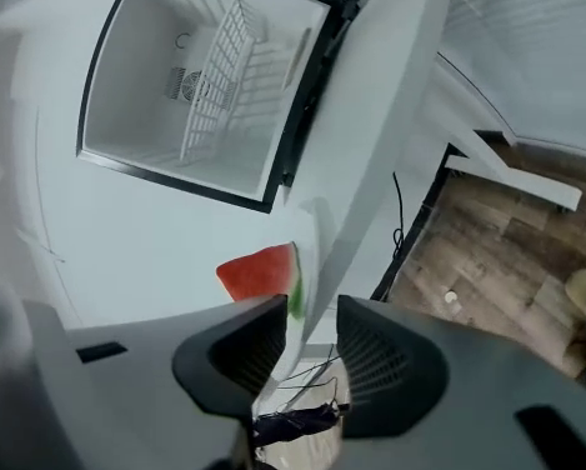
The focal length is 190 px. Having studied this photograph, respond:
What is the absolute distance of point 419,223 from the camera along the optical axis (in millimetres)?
837

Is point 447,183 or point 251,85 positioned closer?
point 251,85

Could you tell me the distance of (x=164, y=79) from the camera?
36.3 centimetres

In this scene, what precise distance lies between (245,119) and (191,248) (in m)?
0.60

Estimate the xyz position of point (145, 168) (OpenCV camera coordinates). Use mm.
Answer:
(-280, -115, 295)

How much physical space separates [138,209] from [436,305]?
1.38 metres

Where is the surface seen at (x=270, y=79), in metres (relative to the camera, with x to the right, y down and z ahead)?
(-0.069, -0.403, 0.394)

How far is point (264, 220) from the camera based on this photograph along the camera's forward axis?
749 millimetres

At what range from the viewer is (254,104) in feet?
1.40

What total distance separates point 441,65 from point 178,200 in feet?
3.24

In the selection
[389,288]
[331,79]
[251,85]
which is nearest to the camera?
[331,79]

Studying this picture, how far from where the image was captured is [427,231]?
81.6cm

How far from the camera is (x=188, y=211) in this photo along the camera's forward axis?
2.339 ft

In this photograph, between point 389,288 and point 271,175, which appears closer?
point 271,175

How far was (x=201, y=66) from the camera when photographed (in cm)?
35.9

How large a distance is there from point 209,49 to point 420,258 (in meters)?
1.19

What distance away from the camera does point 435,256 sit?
758mm

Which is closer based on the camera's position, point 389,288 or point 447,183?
point 447,183

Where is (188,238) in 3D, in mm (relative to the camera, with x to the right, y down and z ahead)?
(-450, 22, 769)

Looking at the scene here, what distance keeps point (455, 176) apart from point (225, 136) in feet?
3.21

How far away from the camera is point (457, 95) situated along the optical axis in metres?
0.36

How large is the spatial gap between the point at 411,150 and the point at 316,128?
66.1cm

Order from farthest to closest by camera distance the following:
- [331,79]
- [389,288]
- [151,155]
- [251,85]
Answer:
[389,288] → [251,85] → [151,155] → [331,79]
